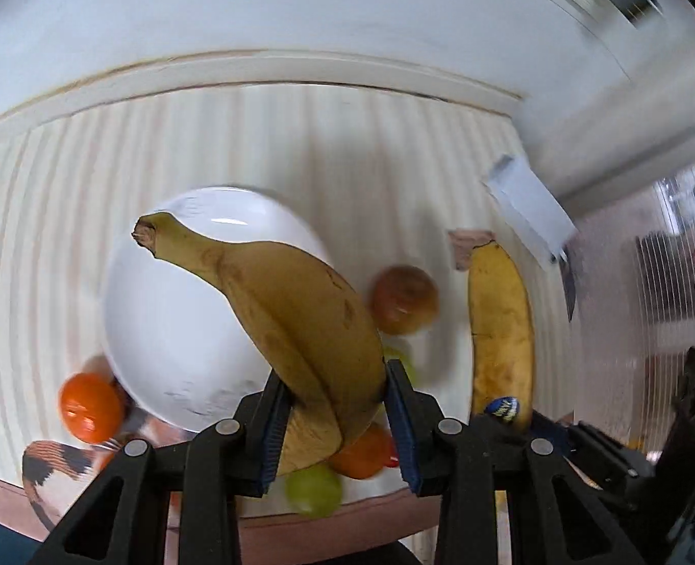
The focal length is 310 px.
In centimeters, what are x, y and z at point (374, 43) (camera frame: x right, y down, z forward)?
(3.5, -28.3, 29.2)

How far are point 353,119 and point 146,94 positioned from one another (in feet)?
0.877

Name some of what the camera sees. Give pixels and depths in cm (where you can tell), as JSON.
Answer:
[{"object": "striped tablecloth", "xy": [385, 153], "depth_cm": 35.6}, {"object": "white plate", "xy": [170, 311], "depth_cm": 25.2}, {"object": "green fruit", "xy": [313, 492], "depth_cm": 21.9}, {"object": "orange fruit", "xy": [89, 406], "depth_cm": 18.0}, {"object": "white wall", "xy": [308, 15]}, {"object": "brownish round fruit", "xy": [402, 298], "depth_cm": 26.9}]

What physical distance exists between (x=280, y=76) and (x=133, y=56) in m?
0.184

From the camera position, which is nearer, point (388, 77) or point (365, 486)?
point (365, 486)

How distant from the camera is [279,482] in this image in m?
0.250

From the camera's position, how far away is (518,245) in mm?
387

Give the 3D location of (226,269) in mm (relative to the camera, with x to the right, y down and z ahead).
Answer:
(-37, -4, 91)

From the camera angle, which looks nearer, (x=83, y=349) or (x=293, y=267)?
(x=293, y=267)

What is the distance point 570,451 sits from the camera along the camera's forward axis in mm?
139

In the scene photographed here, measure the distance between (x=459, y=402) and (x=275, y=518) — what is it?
0.762 feet

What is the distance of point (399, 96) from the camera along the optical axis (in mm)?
385

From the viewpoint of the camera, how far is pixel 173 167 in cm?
28.6

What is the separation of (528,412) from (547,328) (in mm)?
278

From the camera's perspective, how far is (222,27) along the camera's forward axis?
0.226 metres

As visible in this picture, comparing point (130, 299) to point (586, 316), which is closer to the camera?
point (130, 299)

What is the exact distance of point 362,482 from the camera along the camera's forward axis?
27.1cm

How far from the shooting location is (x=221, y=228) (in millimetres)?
272
